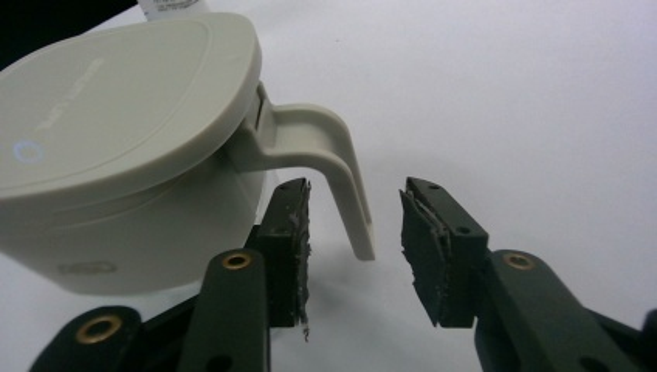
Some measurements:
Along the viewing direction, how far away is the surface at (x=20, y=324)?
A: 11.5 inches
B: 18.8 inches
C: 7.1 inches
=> C
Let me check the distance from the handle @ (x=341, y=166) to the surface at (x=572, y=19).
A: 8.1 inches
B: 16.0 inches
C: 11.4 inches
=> C
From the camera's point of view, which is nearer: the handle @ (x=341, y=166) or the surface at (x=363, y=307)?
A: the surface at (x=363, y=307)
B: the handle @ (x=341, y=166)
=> B
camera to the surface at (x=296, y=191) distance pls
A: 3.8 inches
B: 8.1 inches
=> A
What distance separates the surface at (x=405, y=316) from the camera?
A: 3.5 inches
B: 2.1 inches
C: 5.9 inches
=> C
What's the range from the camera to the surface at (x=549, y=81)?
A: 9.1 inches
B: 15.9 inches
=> A
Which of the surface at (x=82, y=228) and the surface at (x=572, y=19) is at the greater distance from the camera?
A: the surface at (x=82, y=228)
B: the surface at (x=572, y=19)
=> B
